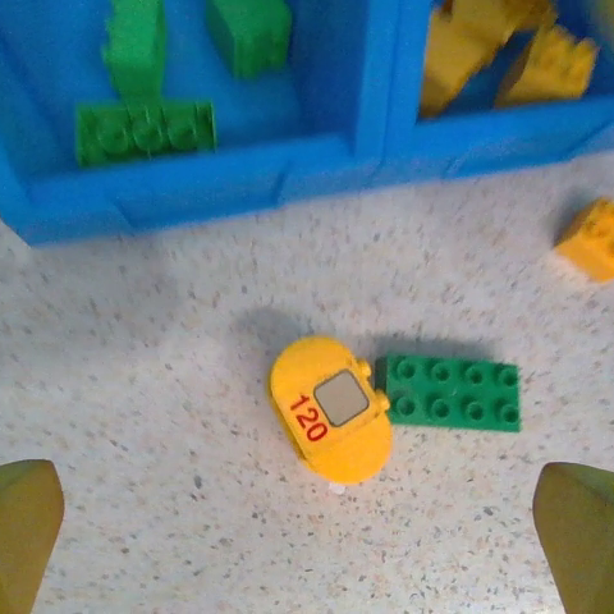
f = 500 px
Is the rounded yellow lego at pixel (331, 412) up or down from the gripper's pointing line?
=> The gripper should go down.
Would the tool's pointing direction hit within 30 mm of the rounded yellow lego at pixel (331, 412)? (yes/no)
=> No.
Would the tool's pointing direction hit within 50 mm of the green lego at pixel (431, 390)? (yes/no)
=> No.
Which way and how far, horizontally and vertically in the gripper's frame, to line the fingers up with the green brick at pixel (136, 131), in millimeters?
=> The gripper should go 75 mm to the left and 40 mm up.
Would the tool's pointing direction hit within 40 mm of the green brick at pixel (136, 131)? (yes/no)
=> No.
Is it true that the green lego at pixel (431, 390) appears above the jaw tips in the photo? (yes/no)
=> Yes.
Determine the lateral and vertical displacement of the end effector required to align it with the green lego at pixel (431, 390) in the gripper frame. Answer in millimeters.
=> To center the green lego at pixel (431, 390) on the tool axis, the gripper moves 61 mm to the right and 63 mm down.
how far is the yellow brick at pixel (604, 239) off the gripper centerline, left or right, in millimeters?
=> Looks like 157 mm to the right.
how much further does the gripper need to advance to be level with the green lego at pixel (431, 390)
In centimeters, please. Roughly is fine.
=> Around 12 cm forward.
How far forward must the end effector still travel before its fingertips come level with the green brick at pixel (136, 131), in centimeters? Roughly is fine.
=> 17 cm from the fingertips.
